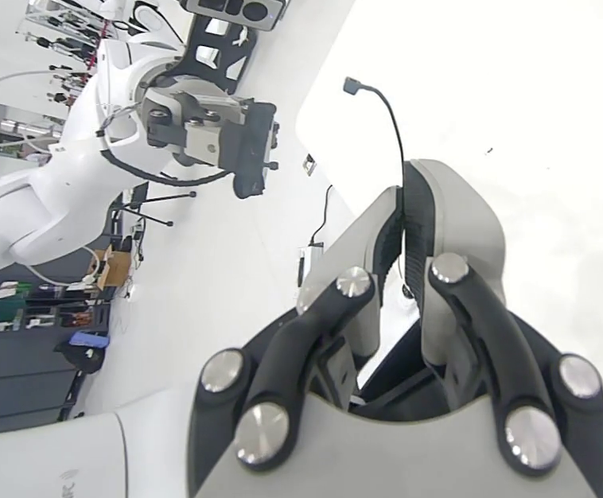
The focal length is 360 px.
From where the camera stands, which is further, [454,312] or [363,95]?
[363,95]

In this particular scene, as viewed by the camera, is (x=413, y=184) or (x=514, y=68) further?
(x=514, y=68)

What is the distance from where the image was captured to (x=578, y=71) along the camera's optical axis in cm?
28.1

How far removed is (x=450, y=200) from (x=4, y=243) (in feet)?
2.100

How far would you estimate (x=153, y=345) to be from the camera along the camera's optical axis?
3855 millimetres

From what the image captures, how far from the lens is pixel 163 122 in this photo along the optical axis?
0.321 metres

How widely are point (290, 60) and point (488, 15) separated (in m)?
2.243

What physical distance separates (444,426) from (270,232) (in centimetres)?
223.9

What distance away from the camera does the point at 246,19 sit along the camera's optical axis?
0.248 metres

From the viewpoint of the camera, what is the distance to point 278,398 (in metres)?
0.071

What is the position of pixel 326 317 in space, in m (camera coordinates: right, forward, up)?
(0.007, 0.083, -0.015)

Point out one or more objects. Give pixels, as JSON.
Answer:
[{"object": "zip tie", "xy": [394, 117]}]

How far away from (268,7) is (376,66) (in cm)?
38.0

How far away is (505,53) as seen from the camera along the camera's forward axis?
35.4 centimetres

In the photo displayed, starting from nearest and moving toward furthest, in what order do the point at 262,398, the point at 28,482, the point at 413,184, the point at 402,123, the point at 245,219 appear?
the point at 262,398
the point at 413,184
the point at 28,482
the point at 402,123
the point at 245,219

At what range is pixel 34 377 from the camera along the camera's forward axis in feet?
15.980

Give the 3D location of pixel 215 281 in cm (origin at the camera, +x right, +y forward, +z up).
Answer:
(-56.5, 290.3, -19.9)

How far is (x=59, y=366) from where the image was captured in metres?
4.957
